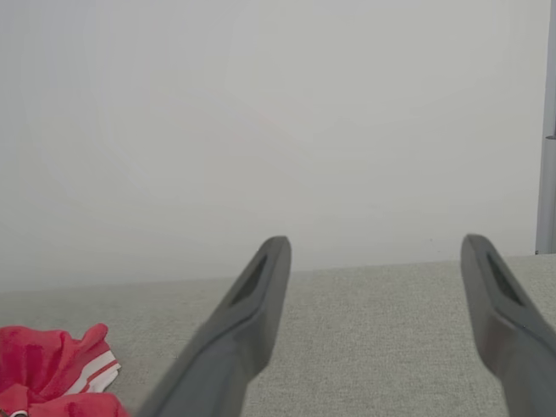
Looking at this photo, is pixel <155, 260> farther from the camera than pixel <274, 147>? Answer in JSON.
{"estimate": true}
So how far away from us is pixel <366, 109> in this picture (cm)? Answer in JSON.
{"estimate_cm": 56.9}
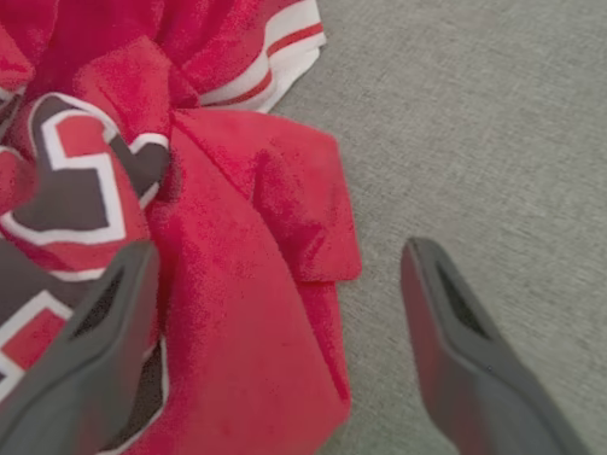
Looking at this photo, is pixel <292, 24> farther from the camera than pixel <600, 395>? Answer in JSON.
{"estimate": true}
So how far away from us is pixel <48, 444> in this picture (cm)? Answer in JSON.
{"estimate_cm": 7.0}
